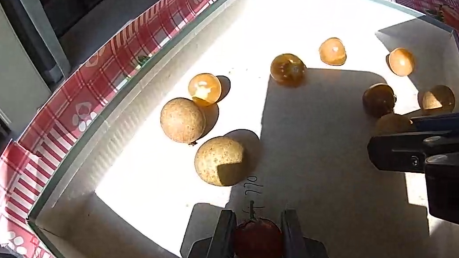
What does the green-brown round fruit located at column 181, row 116 measure across (cm)? Answer in a sentence. Answer: I'd estimate 2.6 cm.
Could you estimate how far the green-brown round fruit located at column 181, row 116 is from the camera (cm)? Tell me briefly. Answer: Estimated at 14.0 cm.
